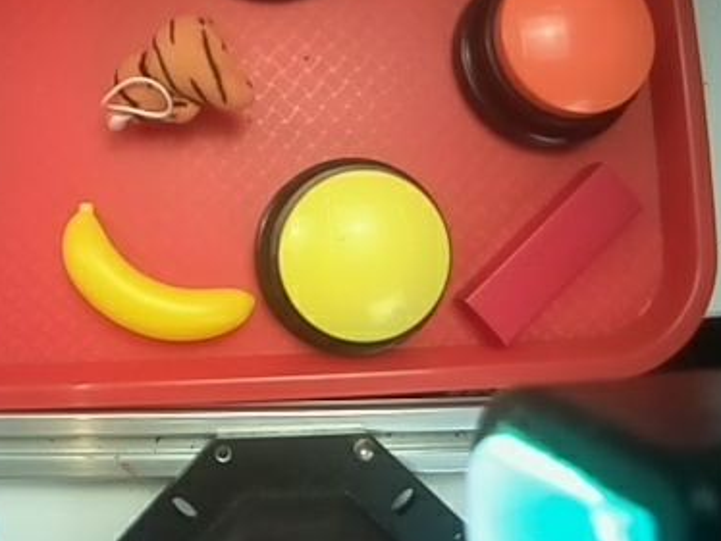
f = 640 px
camera-to-point (263, 280) distance - 27.4 cm
tiger toy (x, y) - (186, 70)
